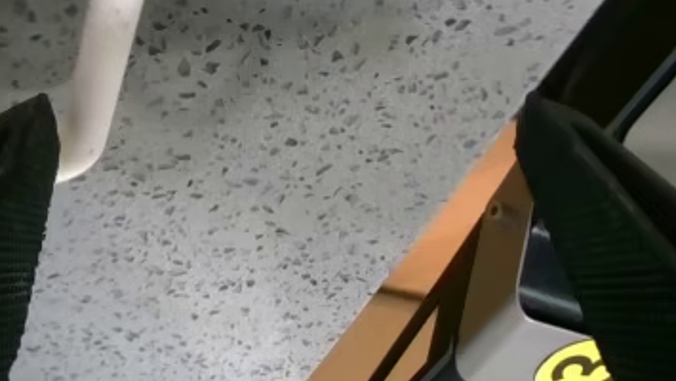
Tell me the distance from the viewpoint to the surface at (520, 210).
30.5cm.
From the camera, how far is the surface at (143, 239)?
Roughly 18.9cm.
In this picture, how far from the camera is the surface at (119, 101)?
Roughly 15.4cm.
